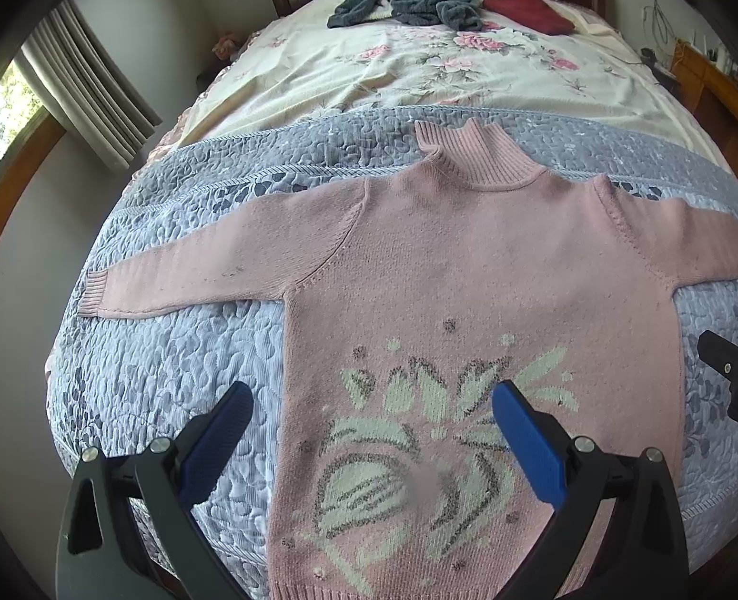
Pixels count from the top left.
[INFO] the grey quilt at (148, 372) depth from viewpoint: 28 centimetres
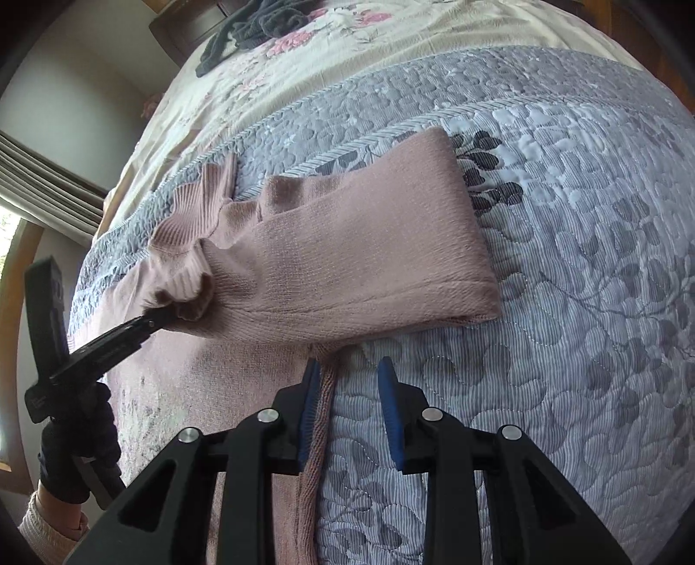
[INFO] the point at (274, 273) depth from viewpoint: 19 centimetres
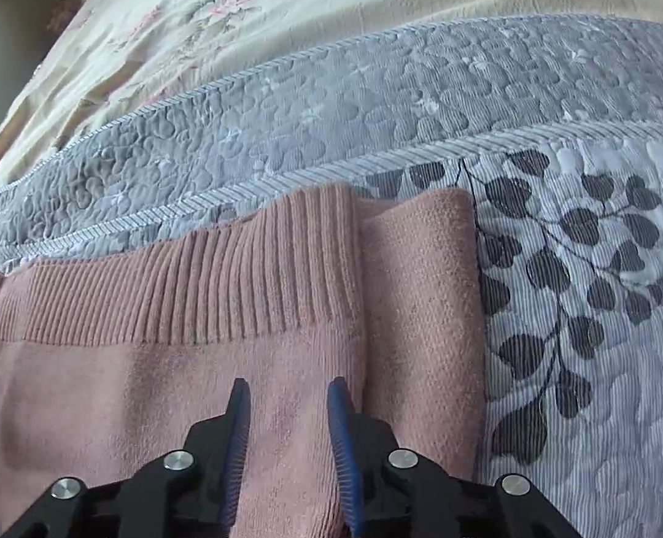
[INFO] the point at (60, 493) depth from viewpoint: 5 centimetres
